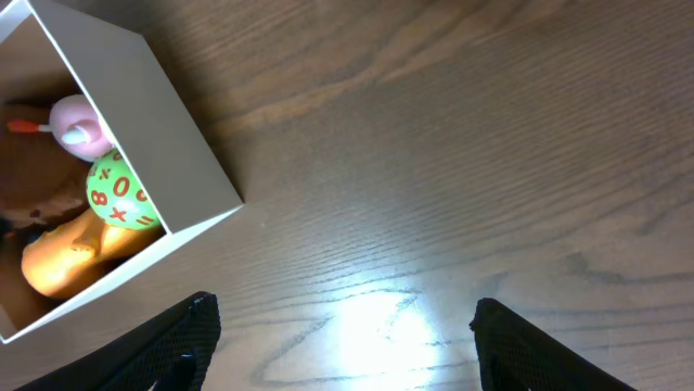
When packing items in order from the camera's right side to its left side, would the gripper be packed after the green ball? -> no
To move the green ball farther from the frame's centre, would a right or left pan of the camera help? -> right
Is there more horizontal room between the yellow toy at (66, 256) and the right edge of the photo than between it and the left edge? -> yes
